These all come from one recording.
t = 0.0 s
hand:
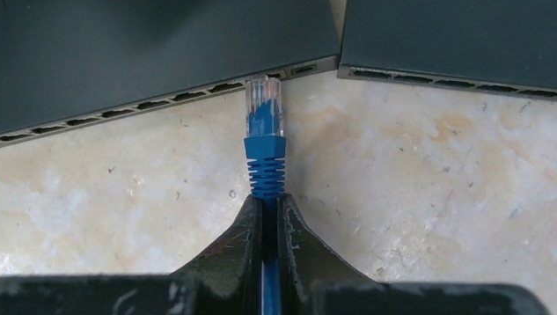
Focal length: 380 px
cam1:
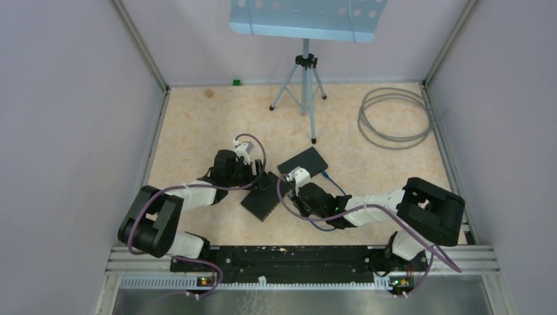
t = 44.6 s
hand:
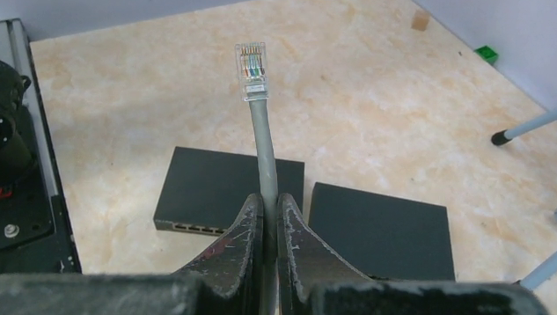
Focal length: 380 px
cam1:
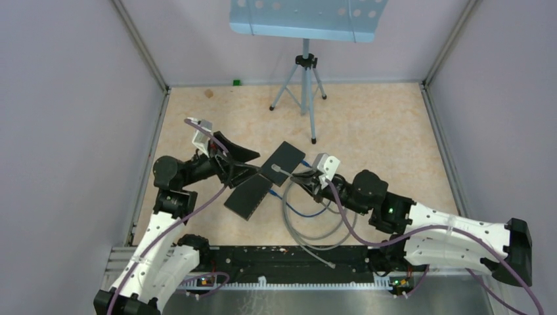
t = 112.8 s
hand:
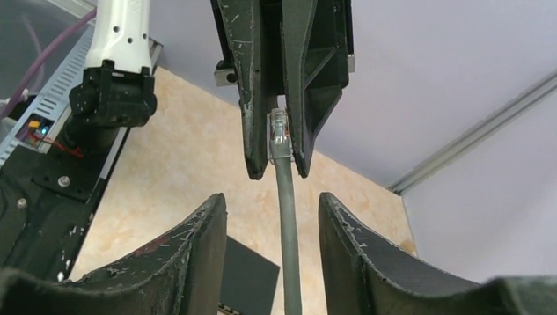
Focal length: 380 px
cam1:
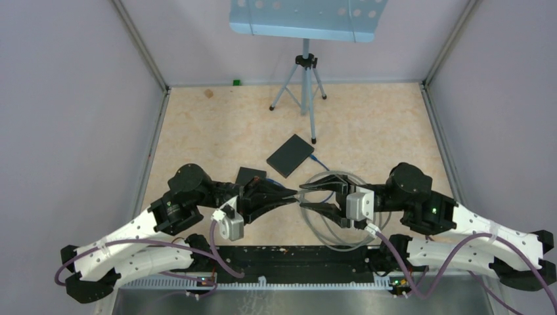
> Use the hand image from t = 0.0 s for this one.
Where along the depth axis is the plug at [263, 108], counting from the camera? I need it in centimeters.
It's 13.2 cm away.
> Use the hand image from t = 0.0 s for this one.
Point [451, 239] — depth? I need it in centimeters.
Looks like 14.6 cm.
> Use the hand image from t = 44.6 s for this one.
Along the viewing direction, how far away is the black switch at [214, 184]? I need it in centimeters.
Its depth is about 43.5 cm.
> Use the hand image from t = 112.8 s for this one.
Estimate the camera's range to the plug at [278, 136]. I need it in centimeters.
About 15.0 cm from the camera.
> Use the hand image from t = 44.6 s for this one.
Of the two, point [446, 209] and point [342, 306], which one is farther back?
Point [446, 209], it's more distant.
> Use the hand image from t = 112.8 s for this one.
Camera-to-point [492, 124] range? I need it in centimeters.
Point [492, 124] sits about 89.8 cm away.
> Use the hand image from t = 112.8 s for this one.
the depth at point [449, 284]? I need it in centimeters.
The depth is 6.5 cm.
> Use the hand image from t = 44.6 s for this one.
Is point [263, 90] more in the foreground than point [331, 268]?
no
